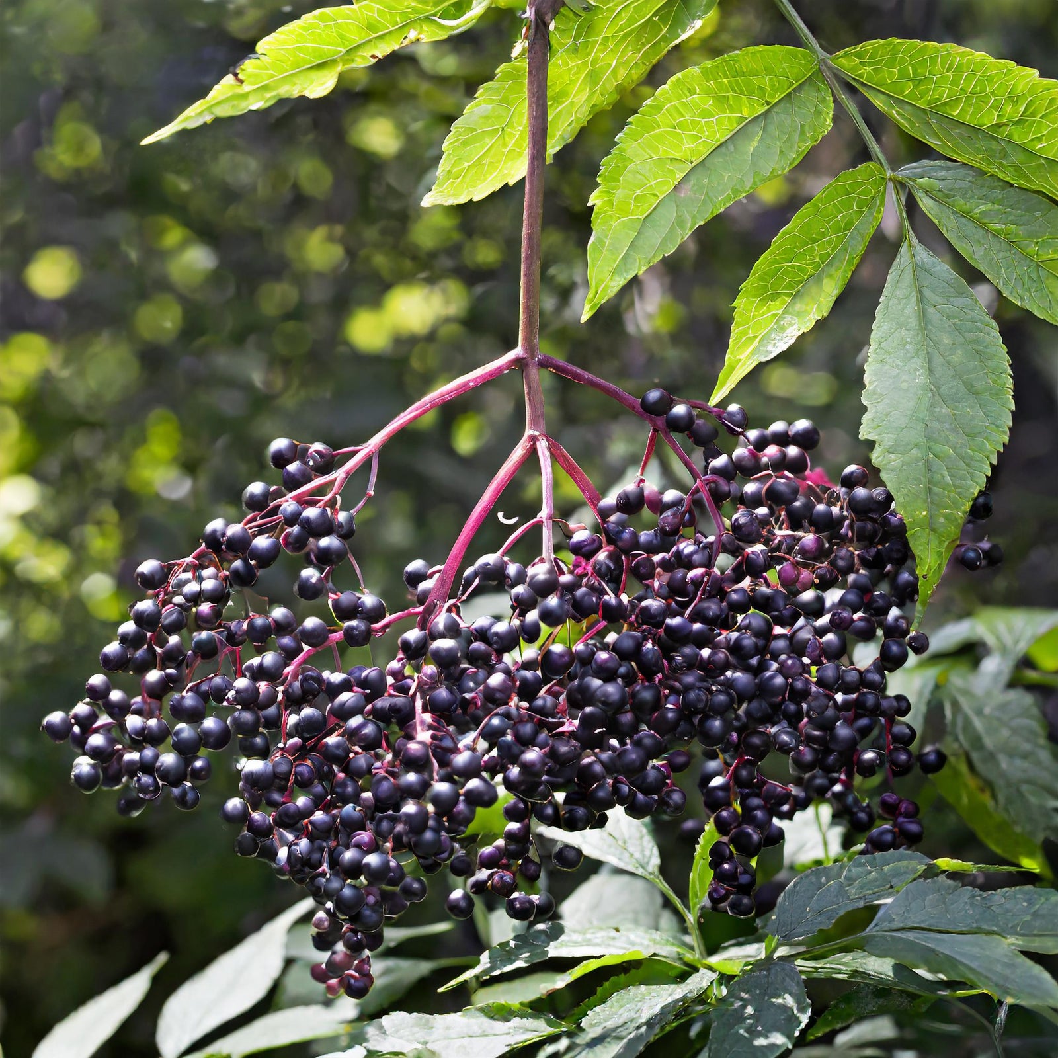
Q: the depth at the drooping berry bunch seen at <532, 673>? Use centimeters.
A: 29.5 cm.
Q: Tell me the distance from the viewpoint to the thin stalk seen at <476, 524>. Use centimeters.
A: 31.2 cm.
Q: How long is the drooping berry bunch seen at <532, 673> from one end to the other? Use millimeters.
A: 179 mm.
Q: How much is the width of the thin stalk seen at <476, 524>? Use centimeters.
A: 0.3 cm.
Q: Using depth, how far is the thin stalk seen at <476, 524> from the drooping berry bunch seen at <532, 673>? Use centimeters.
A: 3.3 cm.
